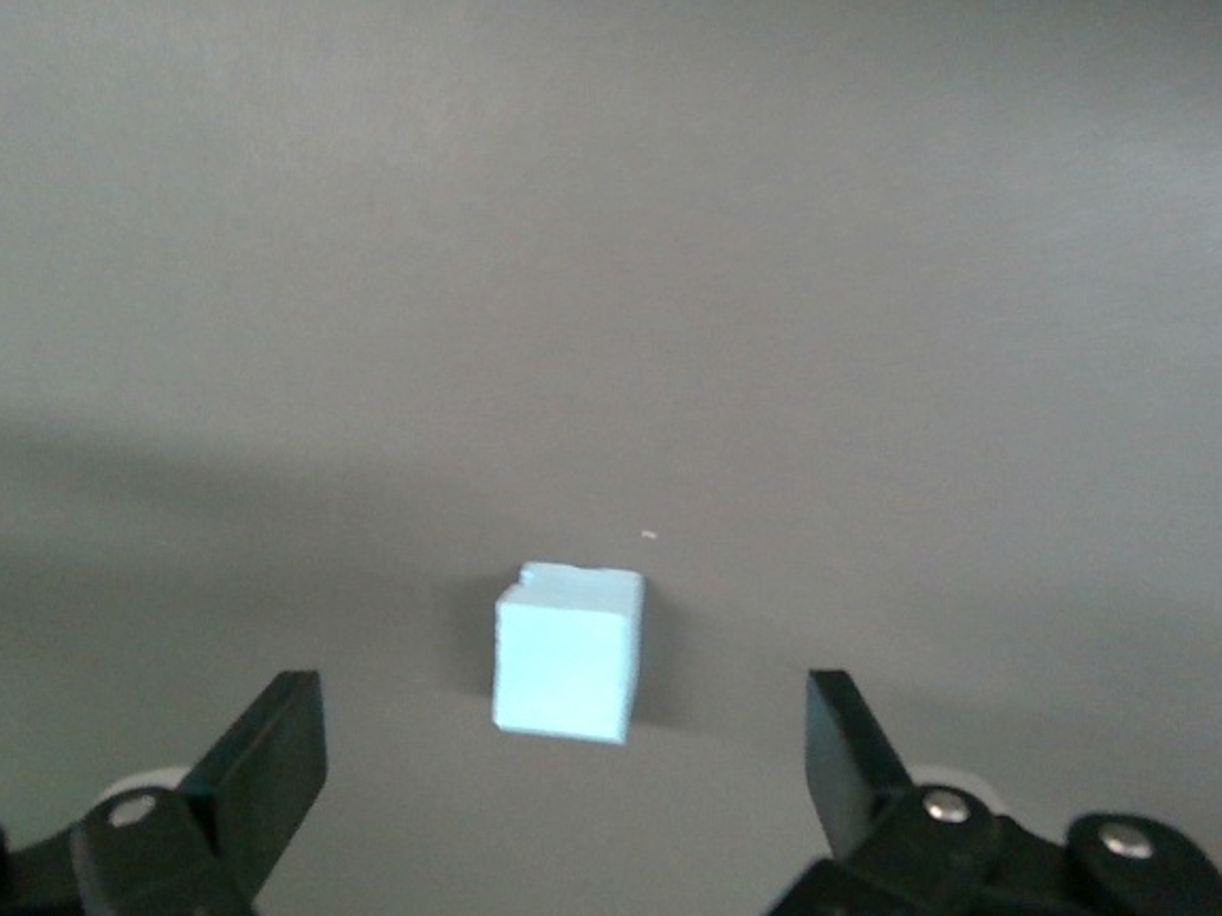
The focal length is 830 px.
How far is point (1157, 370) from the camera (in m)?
0.379
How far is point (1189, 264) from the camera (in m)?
0.372
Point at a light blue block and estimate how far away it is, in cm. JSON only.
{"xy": [566, 670], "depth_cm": 36.1}
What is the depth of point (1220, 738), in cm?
39.7
